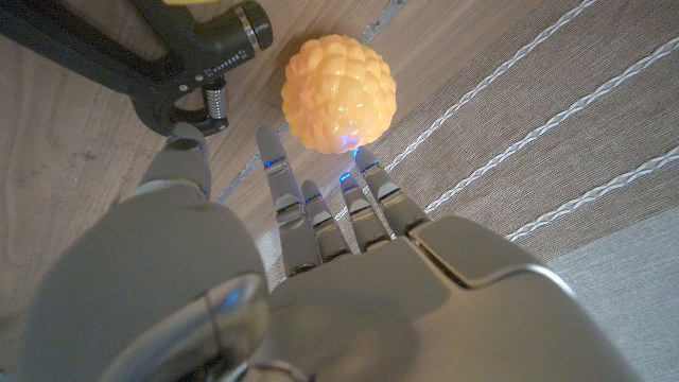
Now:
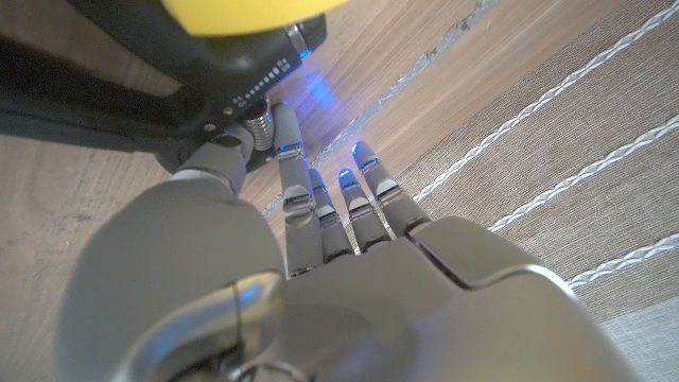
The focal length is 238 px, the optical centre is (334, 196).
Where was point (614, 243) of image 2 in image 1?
[550, 198]
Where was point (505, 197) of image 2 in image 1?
[464, 162]
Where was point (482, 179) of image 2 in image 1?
[445, 147]
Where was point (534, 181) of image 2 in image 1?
[488, 147]
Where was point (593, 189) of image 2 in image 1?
[535, 151]
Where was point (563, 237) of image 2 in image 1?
[511, 195]
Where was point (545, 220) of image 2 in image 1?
[496, 180]
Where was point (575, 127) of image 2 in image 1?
[523, 97]
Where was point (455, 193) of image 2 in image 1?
[422, 161]
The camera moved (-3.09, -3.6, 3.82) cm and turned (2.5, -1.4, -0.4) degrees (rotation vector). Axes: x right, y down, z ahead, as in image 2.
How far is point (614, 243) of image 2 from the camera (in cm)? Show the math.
Match in image 1: (550, 198)
Lens distortion: small
Corrected for the turn = (550, 198) rotated by (-2.5, 1.4, 0.4) degrees = (561, 210)
Shift in x = 561 − 614 = -53 px
Pixels from centre = 561 − 334 = 227 px
Depth = (focal length × move right − pixels from centre × move ahead) / shift = (238 × (-3.09) − 227 × 3.82) / (-53) = (-735.42 − 867.14) / (-53) = -1602.56 / (-53) = 30.2 cm
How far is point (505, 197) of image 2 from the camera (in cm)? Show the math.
Match in image 1: (464, 162)
Lens distortion: small
Corrected for the turn = (464, 162) rotated by (-2.5, 1.4, 0.4) degrees = (471, 173)
Shift in x = 471 − 505 = -34 px
Pixels from centre = 471 − 334 = 137 px
Depth = (focal length × move right − pixels from centre × move ahead) / shift = (238 × (-3.09) − 137 × 3.82) / (-34) = (-735.42 − 523.34) / (-34) = -1258.76 / (-34) = 37.0 cm
